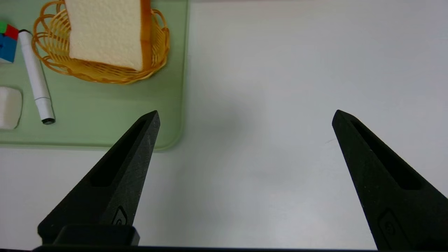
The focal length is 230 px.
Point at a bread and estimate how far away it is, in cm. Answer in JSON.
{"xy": [109, 22], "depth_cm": 27.6}
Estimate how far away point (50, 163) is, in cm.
32.6
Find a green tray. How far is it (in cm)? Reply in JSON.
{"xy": [98, 107], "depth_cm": 32.8}
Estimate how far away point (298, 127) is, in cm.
30.5
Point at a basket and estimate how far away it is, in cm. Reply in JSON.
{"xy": [50, 39], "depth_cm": 30.5}
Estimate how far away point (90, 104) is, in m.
0.33
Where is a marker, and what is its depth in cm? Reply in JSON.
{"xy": [42, 100], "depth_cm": 32.1}
